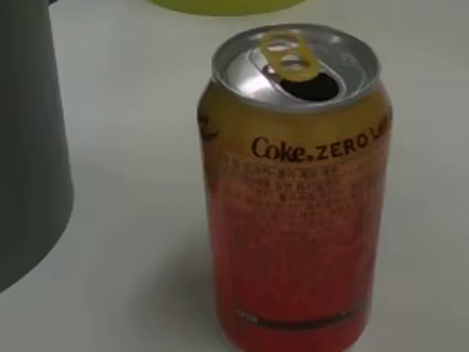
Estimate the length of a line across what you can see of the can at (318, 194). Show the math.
Physical size ~ 6.1 cm
Edge pixels: (207, 194), (382, 194)
Size in pixels = 382 - 207 = 175 px
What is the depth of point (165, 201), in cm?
37.9
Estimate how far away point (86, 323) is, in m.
0.317
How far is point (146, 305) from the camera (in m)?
0.327
